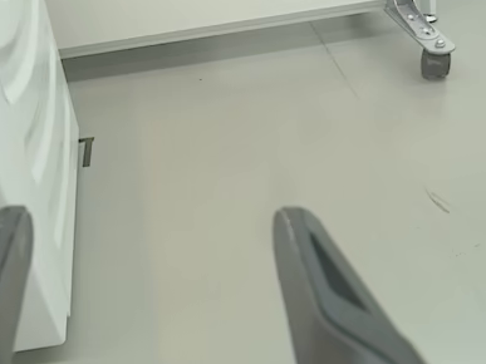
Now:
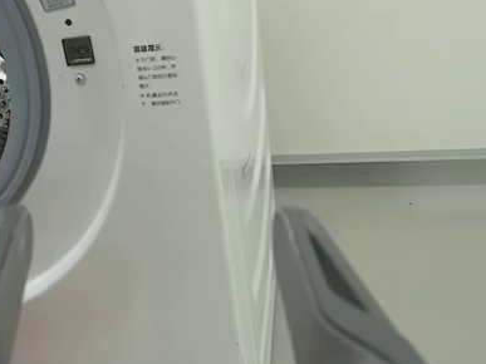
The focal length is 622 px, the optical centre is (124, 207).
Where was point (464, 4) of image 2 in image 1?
out of view
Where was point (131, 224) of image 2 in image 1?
out of view
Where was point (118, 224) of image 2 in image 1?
out of view
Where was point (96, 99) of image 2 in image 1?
out of view
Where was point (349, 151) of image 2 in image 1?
[137, 34]
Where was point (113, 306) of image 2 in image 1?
out of view
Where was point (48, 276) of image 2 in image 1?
out of view
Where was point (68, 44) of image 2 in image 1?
out of view
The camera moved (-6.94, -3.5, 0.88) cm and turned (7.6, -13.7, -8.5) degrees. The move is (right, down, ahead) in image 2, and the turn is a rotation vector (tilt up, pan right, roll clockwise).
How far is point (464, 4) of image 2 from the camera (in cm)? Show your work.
Match in image 1: out of view, so can't triangulate
Depth ≈ 87.8 cm
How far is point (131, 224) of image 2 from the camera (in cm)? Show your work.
Match in image 1: out of view, so can't triangulate
Depth ≈ 48.7 cm
